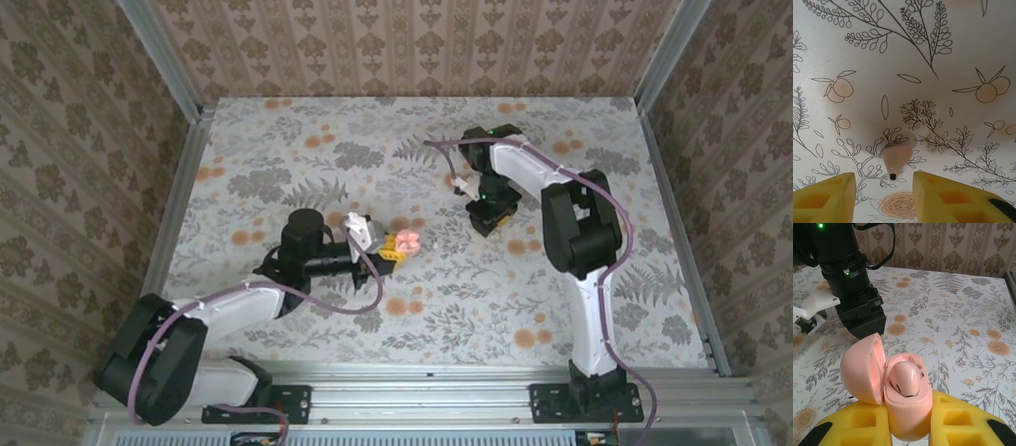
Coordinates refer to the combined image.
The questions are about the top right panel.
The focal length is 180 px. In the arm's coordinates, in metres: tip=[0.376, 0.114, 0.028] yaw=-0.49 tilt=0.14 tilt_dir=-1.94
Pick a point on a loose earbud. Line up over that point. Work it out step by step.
Loose earbud: pixel (896, 159)
Spot straight below the gripper: (883, 167)
Offset right in the picture ≈ 0.008 m
Offset up in the picture ≈ 0.003 m
Picture right, in the arm's axes = (cos(yaw), sin(yaw)) = (cos(-0.49), sin(-0.49)) = (0.882, -0.471)
Picture up, in the arm's axes = (-sin(yaw), cos(yaw)) = (0.471, 0.882)
Move = offset right * picture right + offset up * picture up = 0.008 * (0.882, -0.471) + 0.003 * (0.471, 0.882) = (0.008, -0.001) m
Target = tip + move = (0.376, 0.114) + (0.008, -0.001) = (0.384, 0.113) m
Length of the move = sqrt(0.008^2 + (-0.001)^2) = 0.008 m
Already lined up (within 0.02 m)? 0.008 < 0.02, so yes
